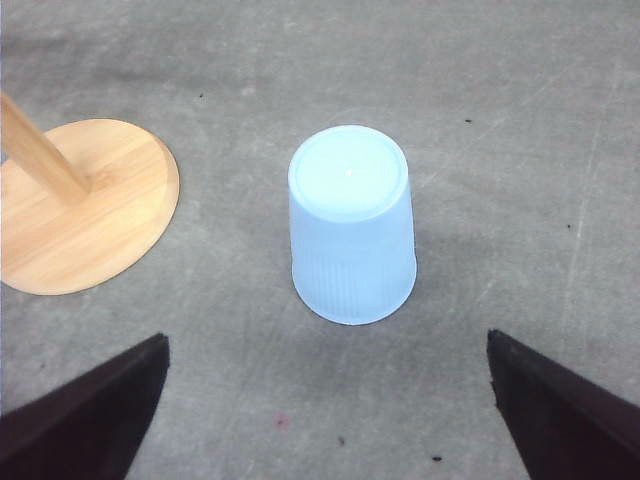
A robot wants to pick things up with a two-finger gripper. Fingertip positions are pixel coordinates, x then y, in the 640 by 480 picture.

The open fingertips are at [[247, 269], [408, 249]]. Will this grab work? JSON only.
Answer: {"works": false, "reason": "slips"}

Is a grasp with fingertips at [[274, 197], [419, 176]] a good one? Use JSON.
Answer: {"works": true}

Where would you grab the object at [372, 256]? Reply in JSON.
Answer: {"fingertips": [[273, 224], [428, 214]]}

